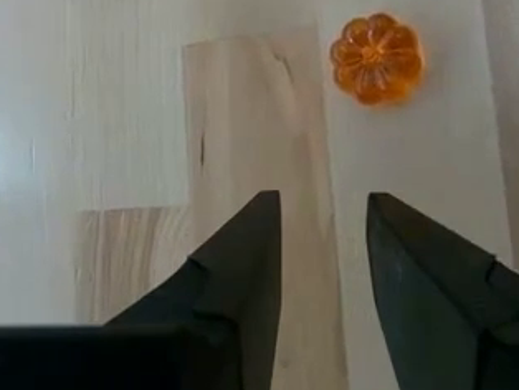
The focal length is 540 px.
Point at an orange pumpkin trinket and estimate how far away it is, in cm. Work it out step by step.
Position in the image: (376, 60)
Edges: (370, 16), (384, 105)
Apparent span = sqrt((384 - 370)**2 + (105 - 16)**2) = 90 px
Real span ~ 2.3 cm
Distance = focal length * real span / apparent span = 540 * 2.3 / 90 = 13.8 cm
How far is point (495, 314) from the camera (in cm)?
6.1
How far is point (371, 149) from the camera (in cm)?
14.2
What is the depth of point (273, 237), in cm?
8.6
